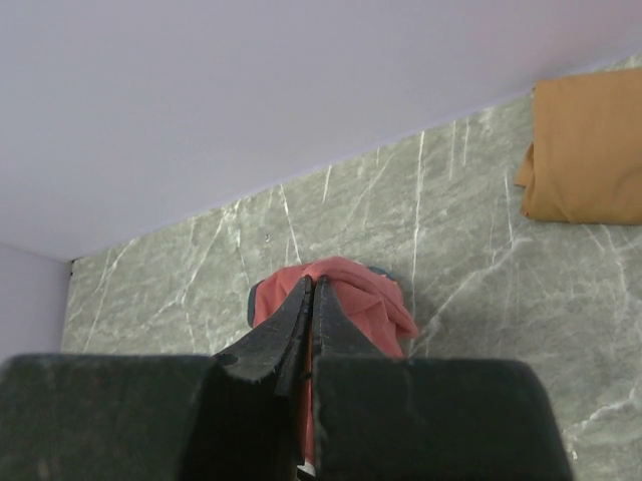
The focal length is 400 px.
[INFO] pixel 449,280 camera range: 49 centimeters.
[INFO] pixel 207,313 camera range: 65 centimeters.
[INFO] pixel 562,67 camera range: 49 centimeters.
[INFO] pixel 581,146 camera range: 44 centimeters.
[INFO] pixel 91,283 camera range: 81 centimeters.
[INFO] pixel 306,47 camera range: 43 centimeters.
